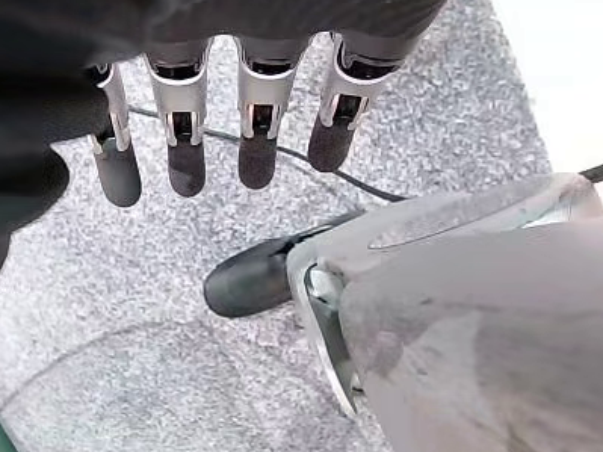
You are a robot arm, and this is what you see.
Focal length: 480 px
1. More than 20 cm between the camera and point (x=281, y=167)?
yep
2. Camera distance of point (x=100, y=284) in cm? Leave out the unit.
54
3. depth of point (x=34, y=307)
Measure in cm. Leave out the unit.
52
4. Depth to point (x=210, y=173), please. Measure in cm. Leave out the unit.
57
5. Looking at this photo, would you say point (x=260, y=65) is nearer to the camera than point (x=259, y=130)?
yep
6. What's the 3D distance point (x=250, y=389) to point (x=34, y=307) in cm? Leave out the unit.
28
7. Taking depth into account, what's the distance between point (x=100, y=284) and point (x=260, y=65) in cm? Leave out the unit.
47
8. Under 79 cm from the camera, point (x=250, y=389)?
yep
